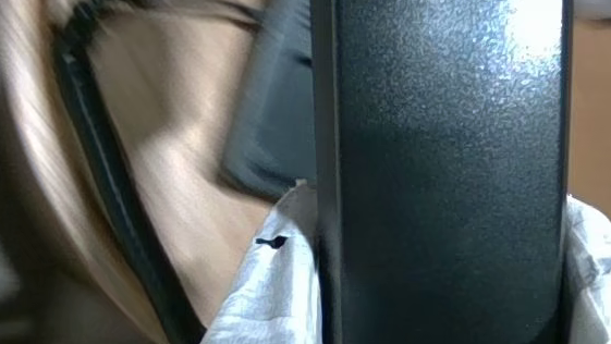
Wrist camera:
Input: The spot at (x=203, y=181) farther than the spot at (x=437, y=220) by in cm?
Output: The spot at (x=203, y=181) is farther by 26.6 cm.
